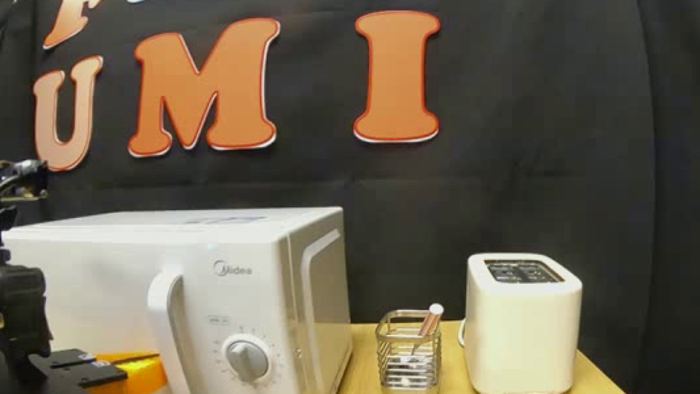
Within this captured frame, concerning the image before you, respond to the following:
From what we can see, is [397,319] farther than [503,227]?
No

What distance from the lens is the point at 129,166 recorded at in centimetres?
83.5

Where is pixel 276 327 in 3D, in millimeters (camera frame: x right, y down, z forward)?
(-63, 117, 321)

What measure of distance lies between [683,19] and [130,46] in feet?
3.96

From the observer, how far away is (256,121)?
78.9cm

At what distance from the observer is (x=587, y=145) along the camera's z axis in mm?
706

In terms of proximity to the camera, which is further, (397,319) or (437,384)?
(397,319)

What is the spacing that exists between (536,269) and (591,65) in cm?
54.7

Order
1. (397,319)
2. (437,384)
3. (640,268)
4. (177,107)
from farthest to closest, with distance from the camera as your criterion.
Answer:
(177,107) → (640,268) → (397,319) → (437,384)

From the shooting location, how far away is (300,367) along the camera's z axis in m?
0.34

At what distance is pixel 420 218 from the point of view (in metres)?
0.76

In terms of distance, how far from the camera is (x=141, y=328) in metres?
0.34

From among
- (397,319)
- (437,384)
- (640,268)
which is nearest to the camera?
(437,384)

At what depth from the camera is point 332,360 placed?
0.46 metres

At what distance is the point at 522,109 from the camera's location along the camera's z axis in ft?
2.38

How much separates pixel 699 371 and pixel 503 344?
49.6 cm

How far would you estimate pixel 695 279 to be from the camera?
0.55 m

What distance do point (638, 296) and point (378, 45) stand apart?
776mm

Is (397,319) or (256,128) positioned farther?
(256,128)

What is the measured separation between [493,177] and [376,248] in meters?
0.26

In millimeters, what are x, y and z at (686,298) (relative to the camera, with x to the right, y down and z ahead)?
(606, 209, 560)

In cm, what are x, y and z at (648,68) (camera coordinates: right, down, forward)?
(61.0, -32.9, 68.3)

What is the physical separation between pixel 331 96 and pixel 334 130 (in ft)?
0.25
